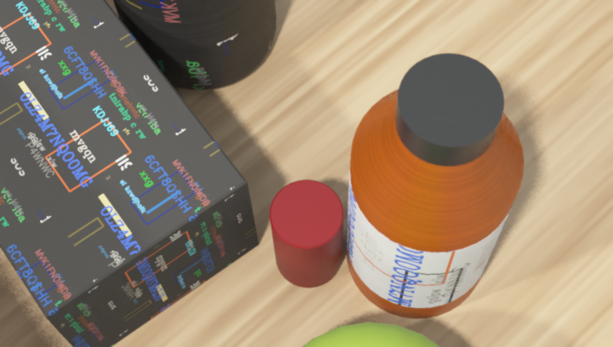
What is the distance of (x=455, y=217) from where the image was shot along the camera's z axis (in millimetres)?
305

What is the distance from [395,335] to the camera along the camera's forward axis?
0.33m

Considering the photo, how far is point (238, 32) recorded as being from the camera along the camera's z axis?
1.310ft

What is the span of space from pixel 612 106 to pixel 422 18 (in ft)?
0.29

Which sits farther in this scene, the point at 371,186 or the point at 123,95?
the point at 123,95

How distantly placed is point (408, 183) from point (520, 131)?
0.14 meters

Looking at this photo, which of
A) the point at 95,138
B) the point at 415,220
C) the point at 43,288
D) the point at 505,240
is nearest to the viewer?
the point at 415,220

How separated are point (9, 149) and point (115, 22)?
61 mm

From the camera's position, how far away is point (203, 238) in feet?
1.19

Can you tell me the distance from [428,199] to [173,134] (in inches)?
3.94

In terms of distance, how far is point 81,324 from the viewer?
35.3cm

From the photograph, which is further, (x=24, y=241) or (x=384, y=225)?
(x=24, y=241)

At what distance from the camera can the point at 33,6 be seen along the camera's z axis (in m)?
0.38

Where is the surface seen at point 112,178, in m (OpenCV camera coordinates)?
(-0.067, 0.002, 0.348)

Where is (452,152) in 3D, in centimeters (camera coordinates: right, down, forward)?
(4.1, -0.6, 28.2)

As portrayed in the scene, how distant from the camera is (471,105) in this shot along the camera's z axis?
0.933ft

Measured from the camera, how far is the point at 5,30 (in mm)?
373
